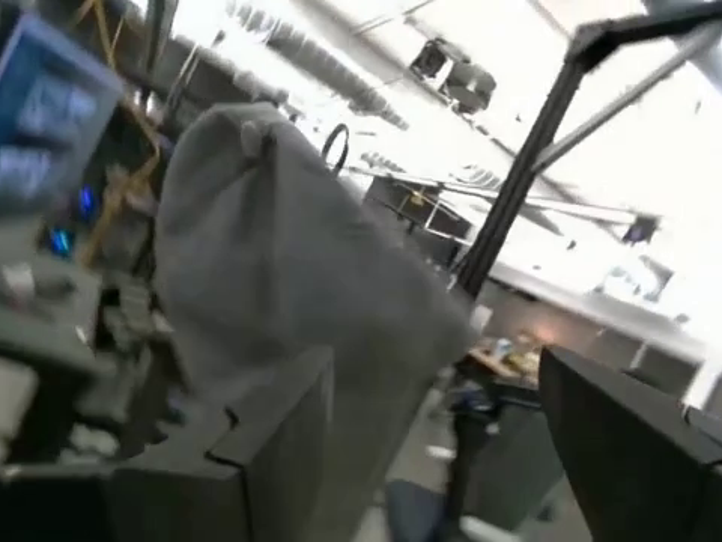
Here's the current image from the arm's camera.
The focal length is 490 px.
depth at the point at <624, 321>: 4.77 meters.
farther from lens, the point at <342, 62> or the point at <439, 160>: The point at <439, 160>.
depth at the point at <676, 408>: 0.07 meters.
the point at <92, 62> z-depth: 1.15 meters.
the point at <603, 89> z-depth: 3.35 meters.
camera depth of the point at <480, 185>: 5.19 meters.
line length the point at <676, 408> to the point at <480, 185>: 5.35 meters.
